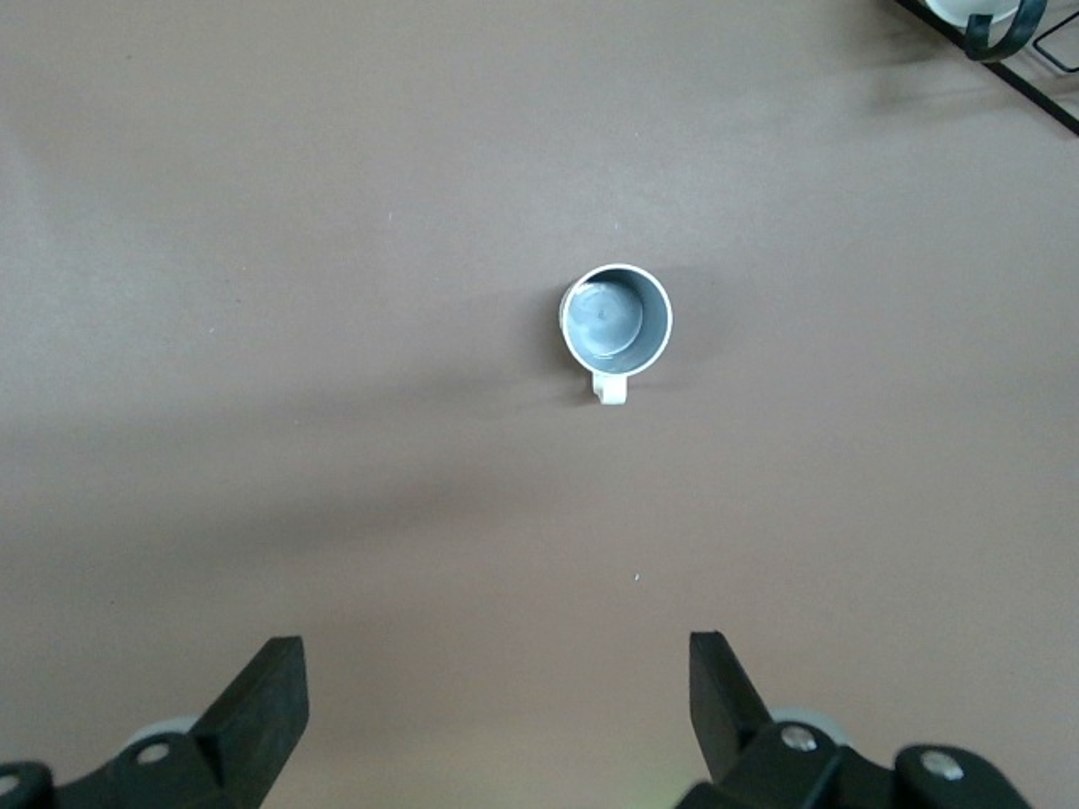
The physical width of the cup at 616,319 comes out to 9.3 cm.
